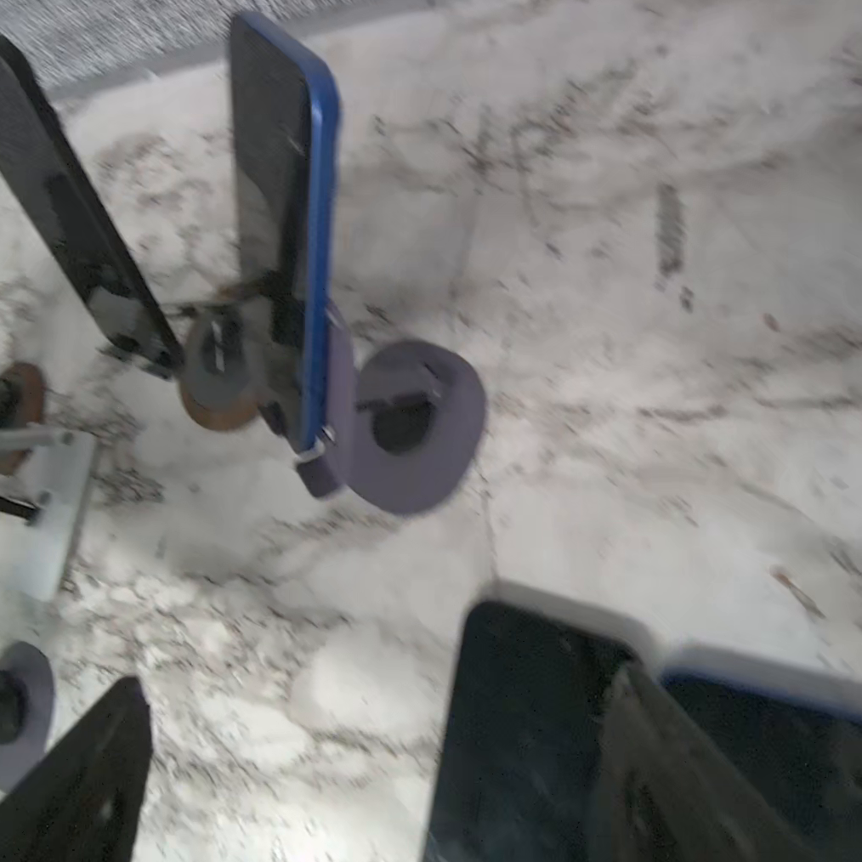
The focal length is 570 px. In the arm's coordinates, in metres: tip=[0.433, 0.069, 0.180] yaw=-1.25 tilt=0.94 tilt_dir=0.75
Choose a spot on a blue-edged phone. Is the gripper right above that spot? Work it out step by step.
Blue-edged phone: pixel (286, 99)
Where the gripper would land: (547, 651)
Offset right in the image ≈ -0.022 m
Offset up in the image ≈ 0.138 m
Image right, in the arm's axes = (cos(yaw), sin(yaw)) = (cos(-1.25), sin(-1.25)) = (0.315, -0.949)
Image up, in the arm's axes = (-sin(yaw), cos(yaw)) = (0.949, 0.315)
Move = offset right × image right + offset up × image up = -0.022 × (0.315, -0.949) + 0.138 × (0.949, 0.315) = (0.124, 0.064) m
New position = tip + move = (0.433, 0.069) + (0.124, 0.064) = (0.557, 0.133) m
Length of the move = √(0.124² + 0.064²) = 0.140 m
Lined up (within 0.02 m)? 0.140 ≥ 0.02, so no
